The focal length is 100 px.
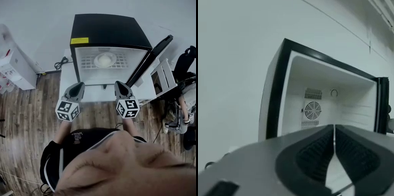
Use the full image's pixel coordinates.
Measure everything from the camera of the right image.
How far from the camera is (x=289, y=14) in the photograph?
0.82m

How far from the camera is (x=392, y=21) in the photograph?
964 millimetres

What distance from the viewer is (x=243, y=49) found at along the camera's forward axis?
29.68 inches

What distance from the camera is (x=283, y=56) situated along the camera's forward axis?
0.21m

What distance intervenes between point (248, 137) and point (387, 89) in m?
0.94

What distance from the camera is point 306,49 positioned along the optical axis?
0.22 metres

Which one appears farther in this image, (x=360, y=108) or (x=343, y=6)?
(x=343, y=6)

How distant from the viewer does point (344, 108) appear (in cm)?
49.5

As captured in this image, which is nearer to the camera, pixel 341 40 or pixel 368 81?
pixel 368 81

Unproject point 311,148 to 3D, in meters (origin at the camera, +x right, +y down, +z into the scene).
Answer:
(0.010, 0.039, 0.078)

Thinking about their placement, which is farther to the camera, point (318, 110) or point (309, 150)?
point (318, 110)

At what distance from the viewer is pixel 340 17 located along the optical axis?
40.19 inches

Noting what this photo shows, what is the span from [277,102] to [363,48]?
1682 mm

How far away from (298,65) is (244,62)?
653 mm

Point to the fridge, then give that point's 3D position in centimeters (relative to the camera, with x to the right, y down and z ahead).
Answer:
(323, 98), at (12.7, 0.6, 48.9)

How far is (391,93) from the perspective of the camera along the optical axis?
1.72 meters

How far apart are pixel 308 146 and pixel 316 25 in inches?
47.34

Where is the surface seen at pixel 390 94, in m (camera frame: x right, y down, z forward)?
(2.149, 0.035, 1.700)
